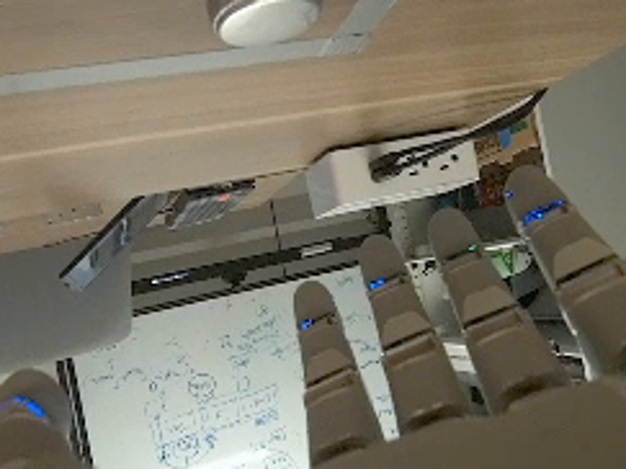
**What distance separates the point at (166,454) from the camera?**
1.90 m

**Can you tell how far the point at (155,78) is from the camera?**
0.25 m

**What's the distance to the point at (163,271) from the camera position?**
1.98 m

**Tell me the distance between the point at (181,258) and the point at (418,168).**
1.63 m

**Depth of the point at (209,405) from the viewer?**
1.95 m

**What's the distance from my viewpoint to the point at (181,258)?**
2.01 m

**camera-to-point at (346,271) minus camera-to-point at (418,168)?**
1.65 m

